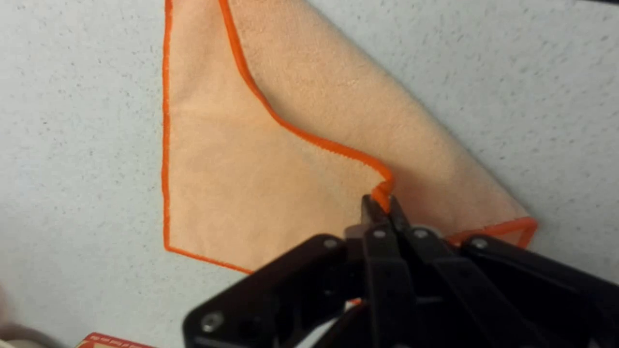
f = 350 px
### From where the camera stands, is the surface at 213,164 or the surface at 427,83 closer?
Pretty sure it's the surface at 427,83.

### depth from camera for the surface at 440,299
0.10 metres.

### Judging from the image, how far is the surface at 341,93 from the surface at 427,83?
Around 0.06 metres, point to point.

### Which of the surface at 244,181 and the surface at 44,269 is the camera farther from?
The surface at 44,269 is more distant.

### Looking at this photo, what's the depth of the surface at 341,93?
0.24 metres, roughly.

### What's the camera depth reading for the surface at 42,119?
Approximately 0.32 metres.

